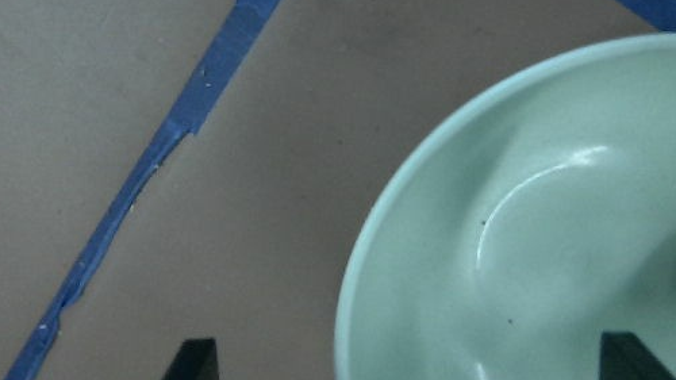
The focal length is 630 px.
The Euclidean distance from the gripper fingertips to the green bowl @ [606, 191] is 0.073 meters.
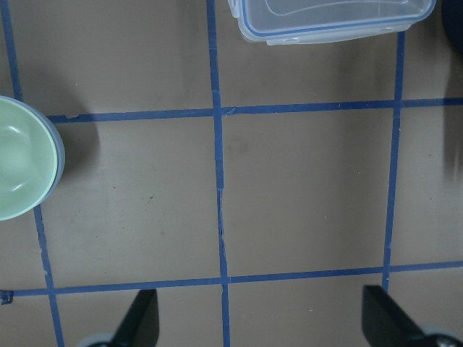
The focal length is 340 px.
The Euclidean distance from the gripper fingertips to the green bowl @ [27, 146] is 0.390 meters.
